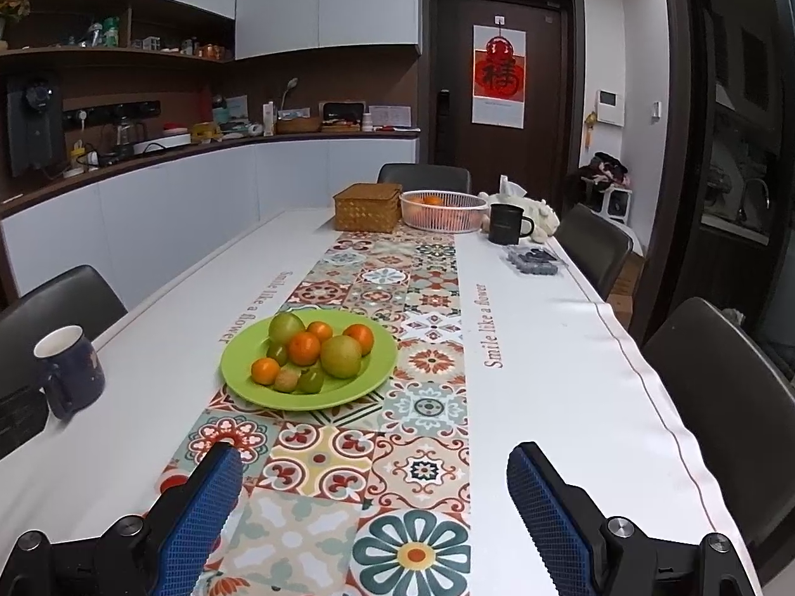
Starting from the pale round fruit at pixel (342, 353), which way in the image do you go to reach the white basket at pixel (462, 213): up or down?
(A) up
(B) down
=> A
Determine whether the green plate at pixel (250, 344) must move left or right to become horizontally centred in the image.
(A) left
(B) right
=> B
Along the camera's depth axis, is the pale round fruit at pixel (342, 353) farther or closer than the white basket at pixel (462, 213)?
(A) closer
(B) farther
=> A
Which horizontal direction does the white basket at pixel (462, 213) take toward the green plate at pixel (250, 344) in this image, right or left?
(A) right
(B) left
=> B
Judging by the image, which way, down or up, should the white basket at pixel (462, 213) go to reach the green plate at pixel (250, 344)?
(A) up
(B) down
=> B
